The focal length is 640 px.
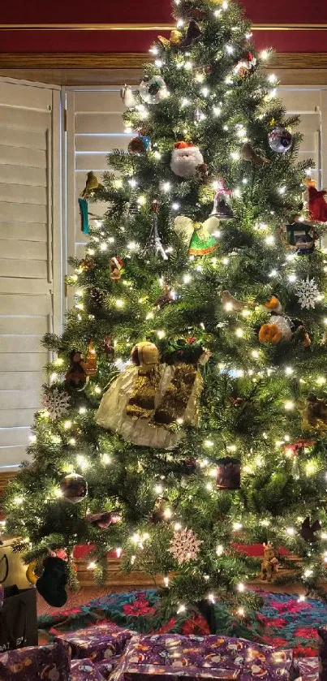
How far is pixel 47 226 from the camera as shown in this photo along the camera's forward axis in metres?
3.07

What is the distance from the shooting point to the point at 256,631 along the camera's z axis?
2.25 metres

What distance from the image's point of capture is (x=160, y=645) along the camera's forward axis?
4.91 ft

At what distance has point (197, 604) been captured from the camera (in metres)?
2.12

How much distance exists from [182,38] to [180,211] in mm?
594

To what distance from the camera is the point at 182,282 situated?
207 cm

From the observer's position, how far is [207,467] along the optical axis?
2.09 m

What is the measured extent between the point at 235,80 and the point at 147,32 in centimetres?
126

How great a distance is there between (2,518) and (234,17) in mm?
2274

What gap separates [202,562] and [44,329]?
1.46m

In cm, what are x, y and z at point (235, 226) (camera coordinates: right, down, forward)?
(23, -37, 209)

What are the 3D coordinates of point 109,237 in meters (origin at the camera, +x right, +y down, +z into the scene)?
(-0.18, -0.35, 2.19)

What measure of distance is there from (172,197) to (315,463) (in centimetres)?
98

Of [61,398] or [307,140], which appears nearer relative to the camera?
[61,398]

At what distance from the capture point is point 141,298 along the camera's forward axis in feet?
6.93

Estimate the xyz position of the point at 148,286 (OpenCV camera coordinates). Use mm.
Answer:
(-51, -179, 2117)

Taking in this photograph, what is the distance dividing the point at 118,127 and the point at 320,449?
191 cm

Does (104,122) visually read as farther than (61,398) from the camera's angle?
Yes

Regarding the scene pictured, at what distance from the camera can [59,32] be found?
320 centimetres

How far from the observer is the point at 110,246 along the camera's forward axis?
215 centimetres

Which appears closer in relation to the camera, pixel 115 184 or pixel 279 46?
pixel 115 184
